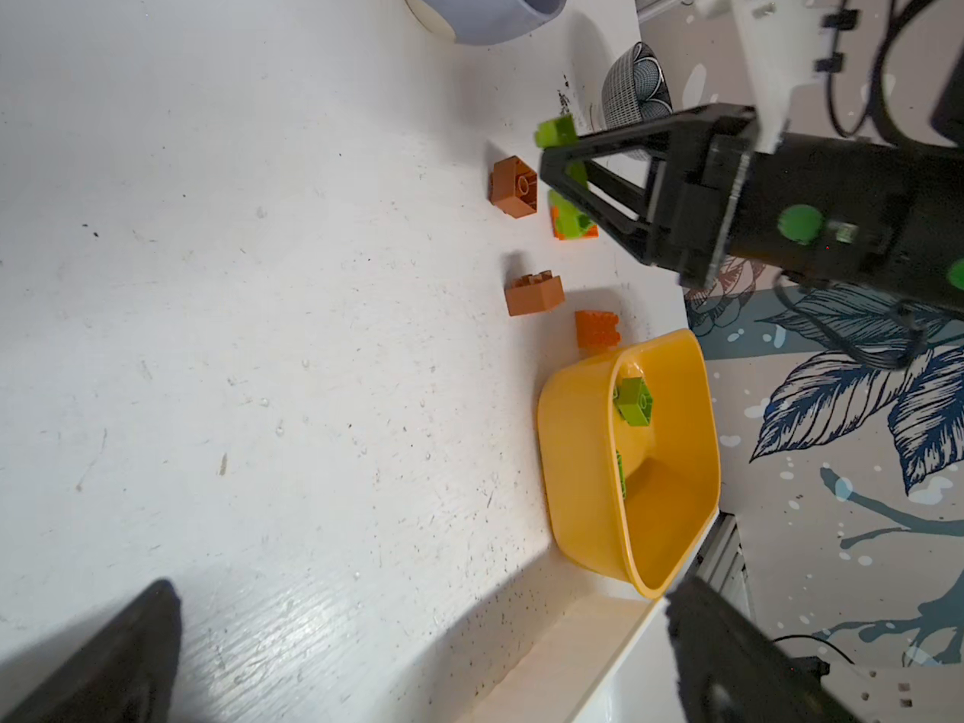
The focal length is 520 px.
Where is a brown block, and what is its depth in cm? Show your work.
Pixel: (536, 292)
Endpoints: (506, 299), (562, 288)
Size in pixels = √((562 - 506)² + (299 - 288)²) = 57 px
Real size ≈ 4.1 cm
Distance = focal length × real size / size in pixels = 520 × 4.1 / 57 = 37.4 cm
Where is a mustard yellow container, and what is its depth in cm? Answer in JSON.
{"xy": [606, 517], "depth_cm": 34.5}
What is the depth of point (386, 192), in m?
0.306
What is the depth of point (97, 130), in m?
0.195
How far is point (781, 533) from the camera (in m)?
0.721
